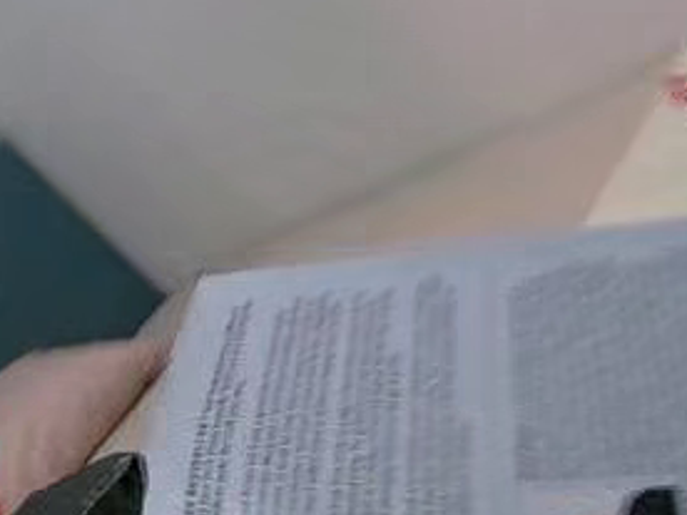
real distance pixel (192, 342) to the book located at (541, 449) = 102 millimeters
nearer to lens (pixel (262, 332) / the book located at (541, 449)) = the book located at (541, 449)
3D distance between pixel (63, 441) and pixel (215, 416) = 817 millimeters
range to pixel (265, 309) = 281 millimeters
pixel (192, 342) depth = 278 millimeters
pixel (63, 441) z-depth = 1019 millimeters
